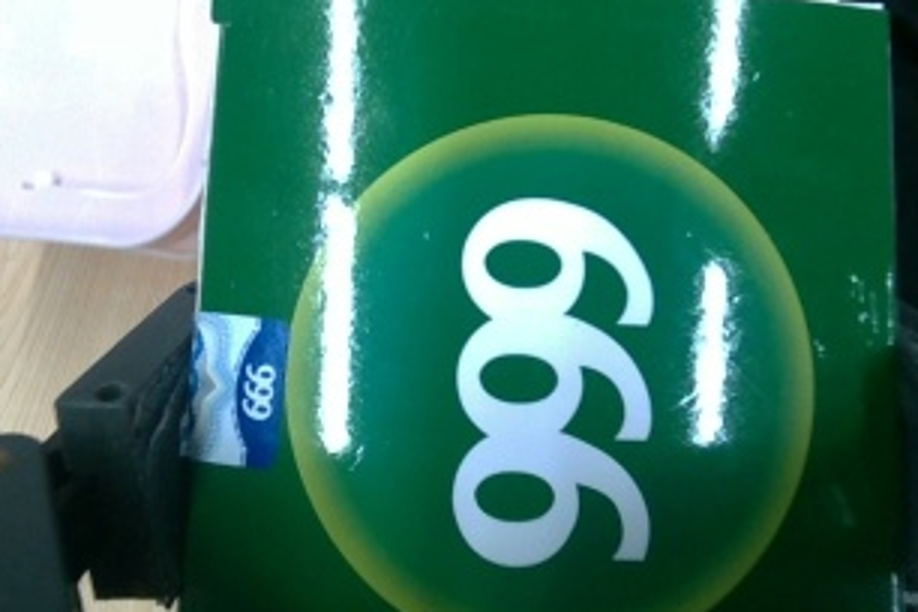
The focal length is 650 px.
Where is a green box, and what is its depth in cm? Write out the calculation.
Location: (544, 421)
Edge pixels: (203, 297), (893, 301)
Size in the image = √((893 − 203)² + (301 − 297)²) = 690 px
True size ≈ 7.8 cm
Depth = focal length × true size ÷ size in the image = 650 × 7.8 ÷ 690 = 7.3 cm
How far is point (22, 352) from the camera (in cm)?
32.4
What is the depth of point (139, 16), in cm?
24.7
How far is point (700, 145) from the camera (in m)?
0.074
